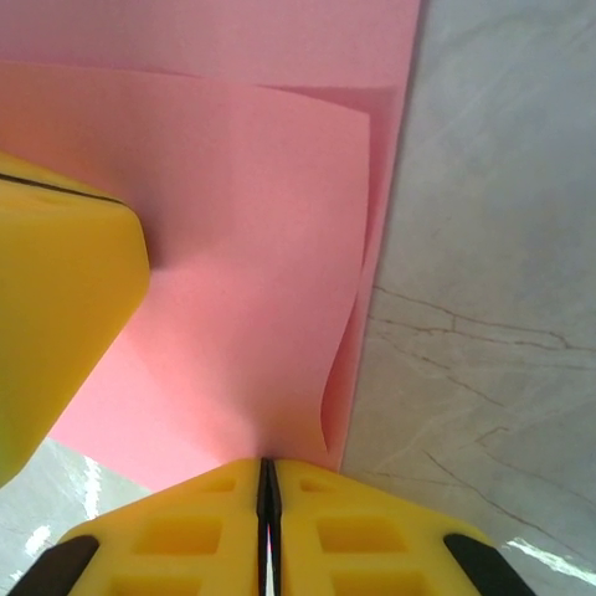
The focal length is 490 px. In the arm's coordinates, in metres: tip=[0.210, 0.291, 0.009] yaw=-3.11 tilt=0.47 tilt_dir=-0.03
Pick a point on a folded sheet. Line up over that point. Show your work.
Folded sheet: pixel (243, 248)
Going straight down, the gripper lands at: (272, 479)
Offset right in the image ≈ -0.005 m
Offset up in the image ≈ 0.046 m
Image right, in the arm's axes = (cos(yaw), sin(yaw)) = (cos(-3.11), sin(-3.11)) = (-1.000, -0.032)
Image up, in the arm's axes = (-sin(yaw), cos(yaw)) = (0.032, -1.000)
Move = offset right × image right + offset up × image up = -0.005 × (-1.000, -0.032) + 0.046 × (0.032, -1.000) = (0.006, -0.046) m
Goal = tip + move = (0.210, 0.291) + (0.006, -0.046) = (0.216, 0.245) m
Distance to move = √(0.006² + (-0.046)²) = 0.046 m
Lined up already (within 0.02 m)? 0.046 ≥ 0.02, so no
